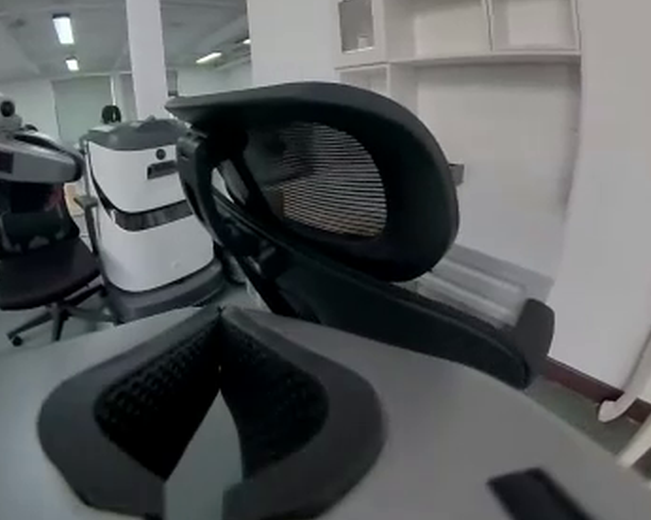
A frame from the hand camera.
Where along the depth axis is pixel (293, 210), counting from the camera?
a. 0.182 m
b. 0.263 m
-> b.
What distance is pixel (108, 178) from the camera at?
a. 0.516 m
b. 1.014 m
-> b.
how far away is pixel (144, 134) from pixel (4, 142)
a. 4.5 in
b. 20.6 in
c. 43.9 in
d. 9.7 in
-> c.
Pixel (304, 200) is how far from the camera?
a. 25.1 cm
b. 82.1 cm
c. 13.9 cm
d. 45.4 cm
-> a.
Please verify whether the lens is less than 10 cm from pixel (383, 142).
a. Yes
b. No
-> b.
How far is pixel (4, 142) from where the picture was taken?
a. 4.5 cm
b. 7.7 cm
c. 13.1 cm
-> c.
